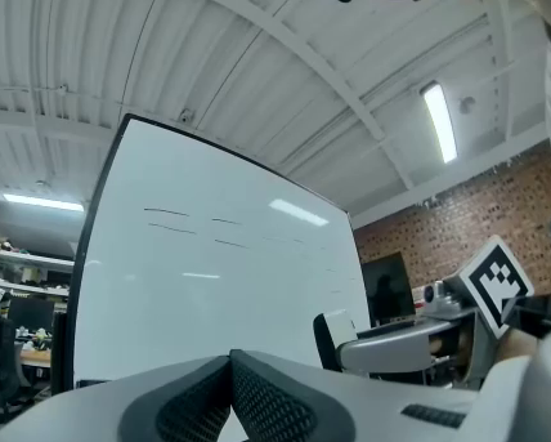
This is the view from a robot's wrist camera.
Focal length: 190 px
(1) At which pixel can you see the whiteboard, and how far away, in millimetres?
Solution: column 201, row 281, 400 mm
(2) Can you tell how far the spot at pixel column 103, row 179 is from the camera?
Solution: About 339 mm
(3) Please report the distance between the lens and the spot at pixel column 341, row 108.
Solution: About 1821 mm
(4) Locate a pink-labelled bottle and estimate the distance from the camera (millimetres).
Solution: Not in this picture
